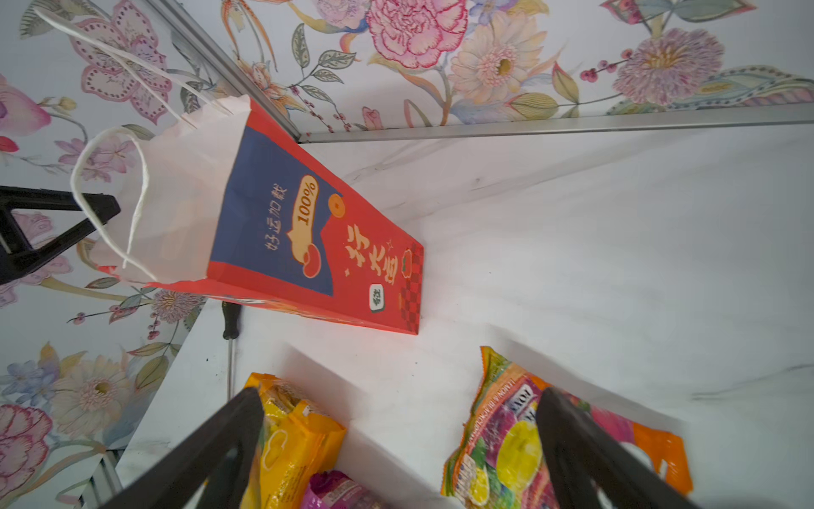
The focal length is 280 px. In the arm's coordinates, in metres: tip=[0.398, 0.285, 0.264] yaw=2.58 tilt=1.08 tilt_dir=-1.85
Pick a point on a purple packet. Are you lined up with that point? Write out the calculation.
Purple packet: pixel (335, 492)
Where the gripper would land if it went straight down: (501, 417)
Gap right in the picture ≈ -0.172 m
Gap up in the picture ≈ -0.059 m
Picture right, in the arm's axes = (cos(yaw), sin(yaw)) = (cos(2.58), sin(2.58)) = (-0.846, 0.533)
Picture up, in the arm's axes = (-sin(yaw), cos(yaw)) = (-0.533, -0.846)
Move = gap right × picture right + gap up × picture up = -0.172 × (-0.846, 0.533) + (-0.059) × (-0.533, -0.846) = (0.177, -0.042) m
Goal = tip + move = (0.398, 0.285) + (0.177, -0.042) = (0.575, 0.243) m
Length of the move = √(0.177² + (-0.042)²) = 0.182 m
Lined up (within 0.02 m)? 0.182 ≥ 0.02, so no
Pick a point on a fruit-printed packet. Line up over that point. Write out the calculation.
Fruit-printed packet: pixel (496, 472)
Where the gripper would land if it went straight down: (501, 417)
Gap right in the picture ≈ -0.012 m
Gap up in the picture ≈ -0.038 m
Picture right, in the arm's axes = (cos(yaw), sin(yaw)) = (cos(2.58), sin(2.58)) = (-0.846, 0.533)
Picture up, in the arm's axes = (-sin(yaw), cos(yaw)) = (-0.533, -0.846)
Move = gap right × picture right + gap up × picture up = -0.012 × (-0.846, 0.533) + (-0.038) × (-0.533, -0.846) = (0.030, 0.026) m
Goal = tip + move = (0.398, 0.285) + (0.030, 0.026) = (0.428, 0.311) m
Length of the move = √(0.030² + 0.026²) = 0.040 m
Lined up before the move (within 0.02 m)? 0.040 ≥ 0.02, so no
